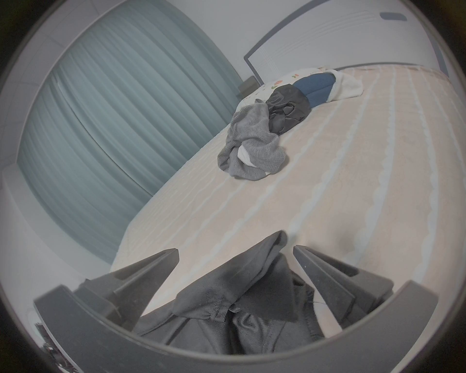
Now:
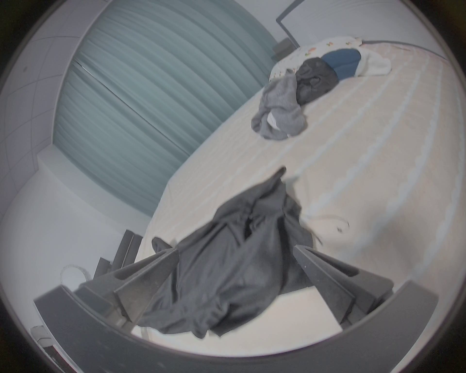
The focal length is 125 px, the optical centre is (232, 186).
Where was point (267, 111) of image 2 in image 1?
[237, 144]
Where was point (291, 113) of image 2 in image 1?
[269, 145]
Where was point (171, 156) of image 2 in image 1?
[132, 196]
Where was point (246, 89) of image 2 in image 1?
[212, 127]
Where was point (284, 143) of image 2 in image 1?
[263, 184]
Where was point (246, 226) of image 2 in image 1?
[227, 322]
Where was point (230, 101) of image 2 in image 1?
[196, 139]
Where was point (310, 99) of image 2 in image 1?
[285, 129]
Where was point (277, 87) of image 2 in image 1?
[249, 115]
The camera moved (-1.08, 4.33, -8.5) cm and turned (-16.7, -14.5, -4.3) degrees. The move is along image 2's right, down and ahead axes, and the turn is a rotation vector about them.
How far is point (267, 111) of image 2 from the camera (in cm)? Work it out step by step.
Same point in image 1: (237, 144)
Lens distortion: too large to triangulate
Depth by eye ≈ 35.3 cm
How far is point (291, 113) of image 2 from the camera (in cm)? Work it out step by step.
Same point in image 1: (269, 145)
Lens distortion: too large to triangulate
Depth by eye ≈ 25.2 cm
